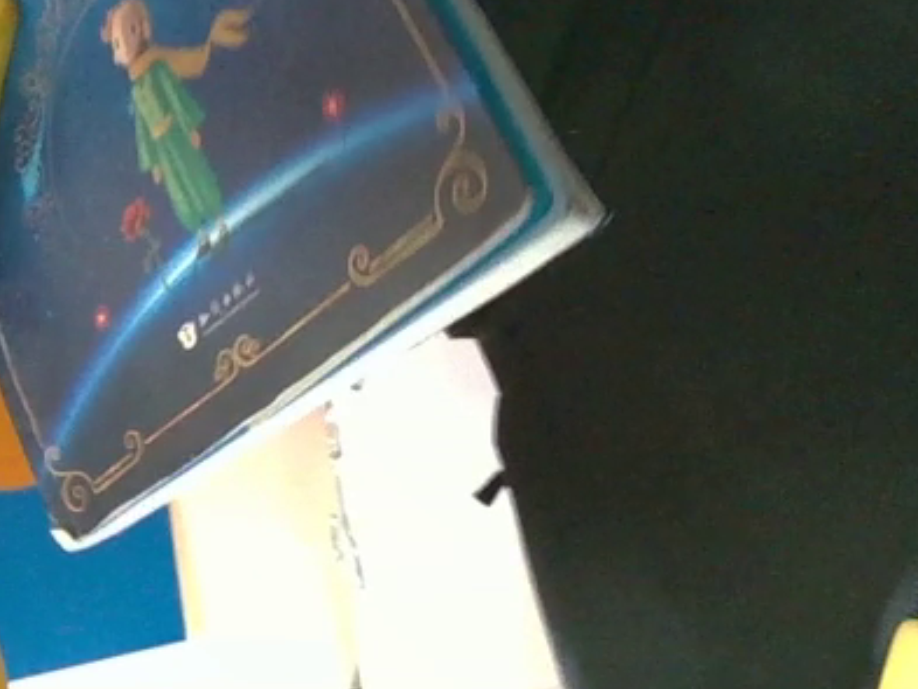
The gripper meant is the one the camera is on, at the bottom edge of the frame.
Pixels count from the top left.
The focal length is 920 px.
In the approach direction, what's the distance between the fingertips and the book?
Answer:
approx. 3.8 inches
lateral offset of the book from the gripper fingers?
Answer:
left: 1.2 inches
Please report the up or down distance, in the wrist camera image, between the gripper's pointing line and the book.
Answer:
up: 1.0 inches
